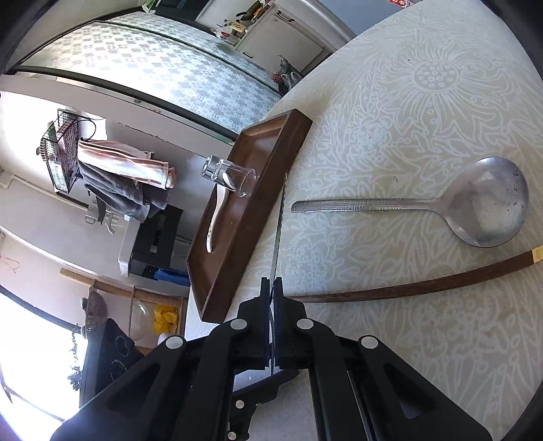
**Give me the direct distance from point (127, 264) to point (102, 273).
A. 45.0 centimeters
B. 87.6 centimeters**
A. 45.0 centimeters

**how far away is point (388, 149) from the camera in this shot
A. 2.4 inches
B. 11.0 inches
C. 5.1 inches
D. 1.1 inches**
C. 5.1 inches

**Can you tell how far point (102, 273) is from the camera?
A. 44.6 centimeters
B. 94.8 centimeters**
B. 94.8 centimeters

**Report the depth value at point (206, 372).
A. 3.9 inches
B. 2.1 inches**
B. 2.1 inches

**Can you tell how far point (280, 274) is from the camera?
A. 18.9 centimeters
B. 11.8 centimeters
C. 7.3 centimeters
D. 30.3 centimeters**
A. 18.9 centimeters

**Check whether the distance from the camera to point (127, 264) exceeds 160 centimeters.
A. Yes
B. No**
B. No

